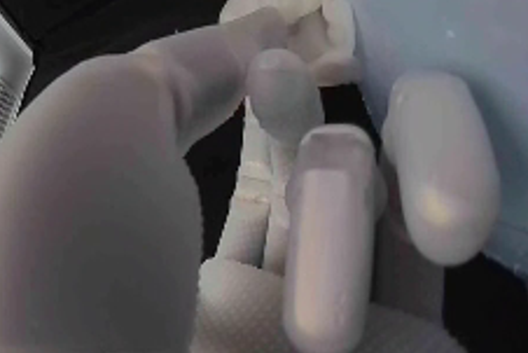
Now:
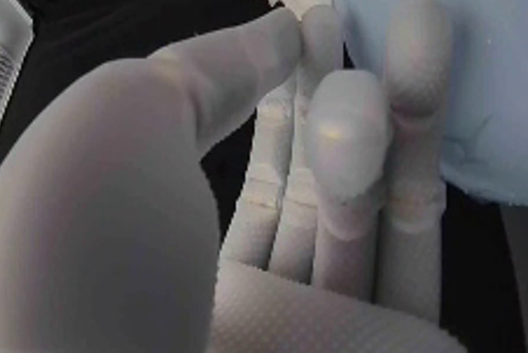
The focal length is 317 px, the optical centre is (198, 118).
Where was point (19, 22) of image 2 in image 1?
[19, 55]
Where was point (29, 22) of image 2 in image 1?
[29, 54]
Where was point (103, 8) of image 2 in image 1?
[103, 39]
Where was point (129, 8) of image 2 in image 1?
[129, 38]
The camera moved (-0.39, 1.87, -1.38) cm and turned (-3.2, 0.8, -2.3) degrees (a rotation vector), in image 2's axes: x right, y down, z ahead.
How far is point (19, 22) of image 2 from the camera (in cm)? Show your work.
In image 1: (19, 55)
Lens distortion: too large to triangulate
Depth ≈ 133.5 cm
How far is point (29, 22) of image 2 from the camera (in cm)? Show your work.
In image 1: (29, 54)
Lens distortion: too large to triangulate
Depth ≈ 138.1 cm
